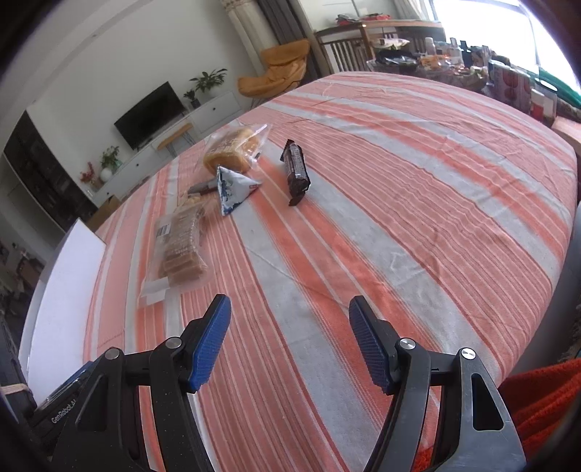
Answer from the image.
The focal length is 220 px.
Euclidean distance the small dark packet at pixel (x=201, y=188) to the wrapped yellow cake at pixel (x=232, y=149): 8 cm
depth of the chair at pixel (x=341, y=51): 152 cm
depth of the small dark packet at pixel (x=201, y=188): 31 cm
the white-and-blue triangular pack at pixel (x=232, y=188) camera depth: 25 cm
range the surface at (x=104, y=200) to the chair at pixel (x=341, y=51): 331 cm
